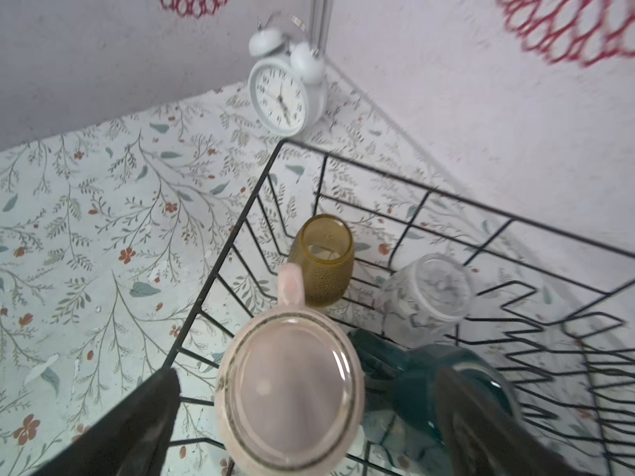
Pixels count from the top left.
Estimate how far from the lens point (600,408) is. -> About 30.8 centimetres.
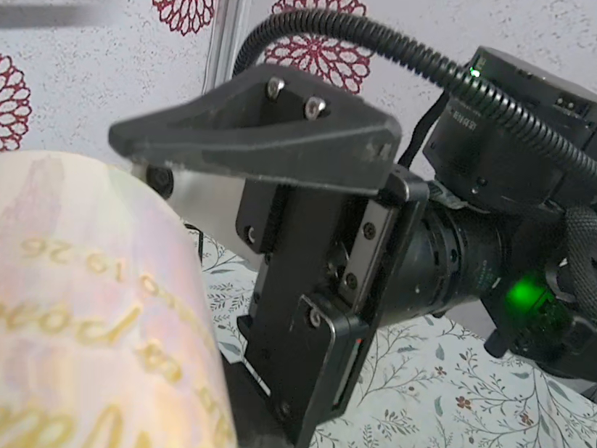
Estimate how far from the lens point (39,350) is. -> About 6.4 centimetres.
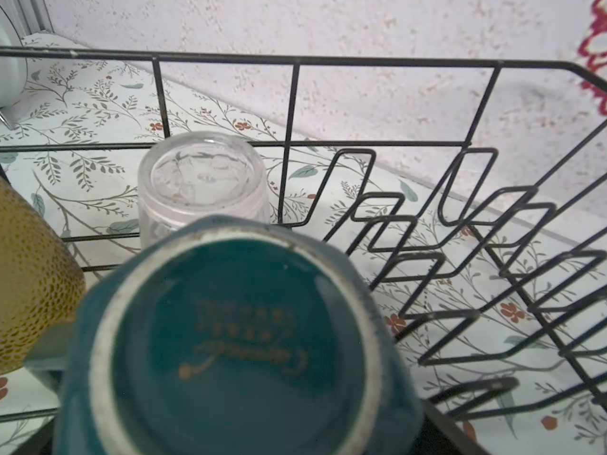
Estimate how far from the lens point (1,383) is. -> About 14.8 centimetres.
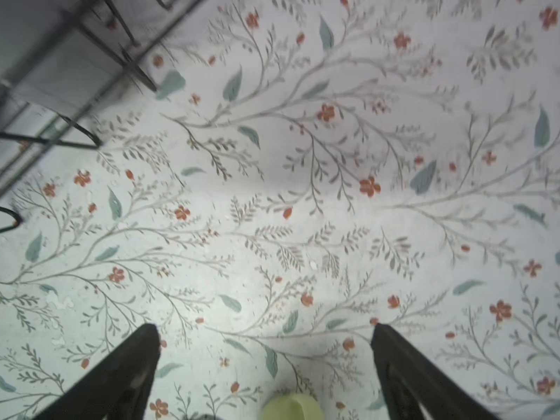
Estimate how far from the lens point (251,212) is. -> About 22.5 centimetres.
